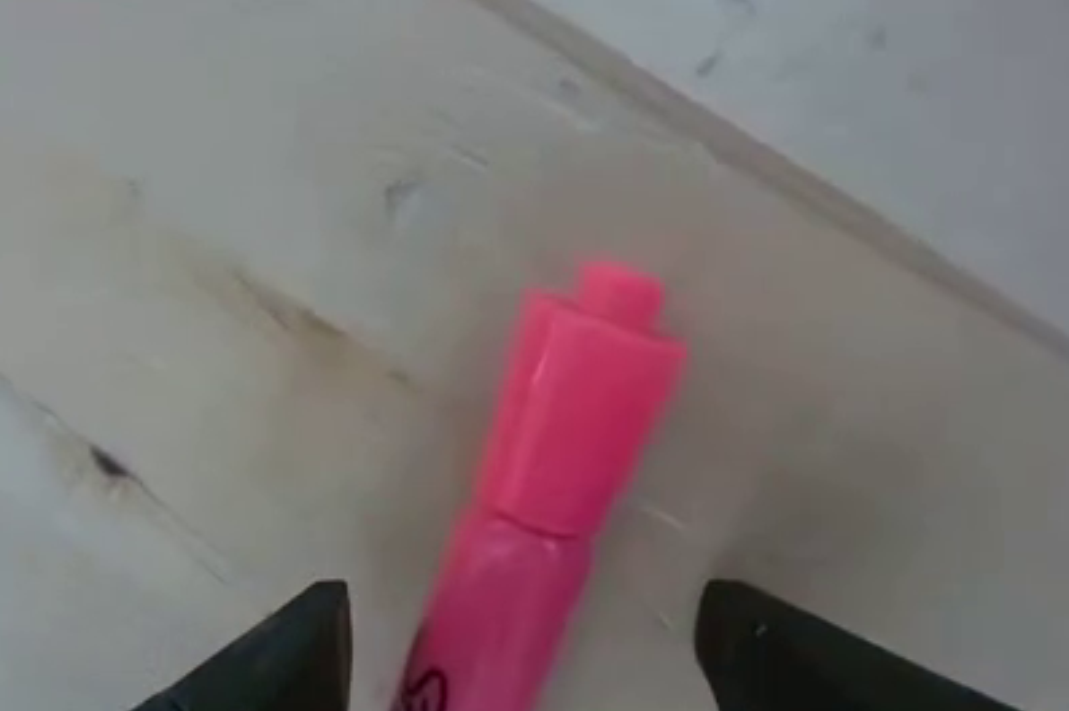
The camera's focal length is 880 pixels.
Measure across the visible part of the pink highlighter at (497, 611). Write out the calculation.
Actual size ~ 1.5 cm
Opposite edges: (434, 590), (561, 634)
Size in pixels = sqrt((561 - 434)**2 + (634 - 590)**2) = 134 px
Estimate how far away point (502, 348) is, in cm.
10.5
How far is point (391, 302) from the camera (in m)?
0.106
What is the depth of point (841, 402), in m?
0.099
